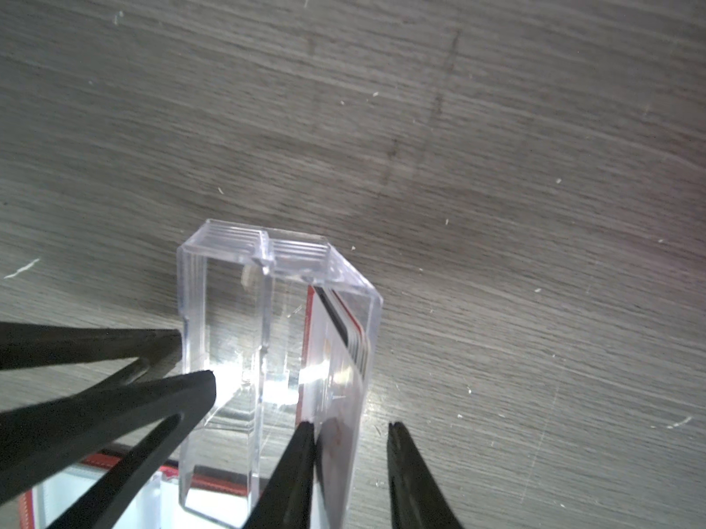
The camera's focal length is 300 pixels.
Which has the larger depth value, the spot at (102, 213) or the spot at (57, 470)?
The spot at (102, 213)
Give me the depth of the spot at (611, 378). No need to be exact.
About 6 in
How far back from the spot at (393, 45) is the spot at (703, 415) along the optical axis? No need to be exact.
About 1 in
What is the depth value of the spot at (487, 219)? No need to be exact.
About 5 in
